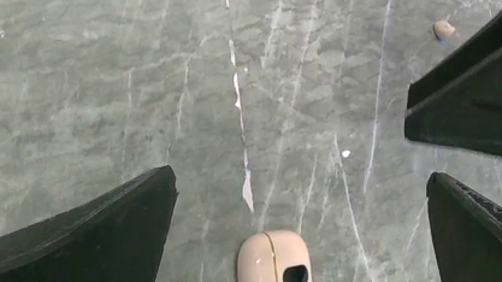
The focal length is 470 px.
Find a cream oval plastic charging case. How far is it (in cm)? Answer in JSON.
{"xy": [273, 259], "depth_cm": 26.4}
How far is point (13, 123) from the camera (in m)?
0.217
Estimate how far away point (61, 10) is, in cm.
24.0
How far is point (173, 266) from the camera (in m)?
0.251
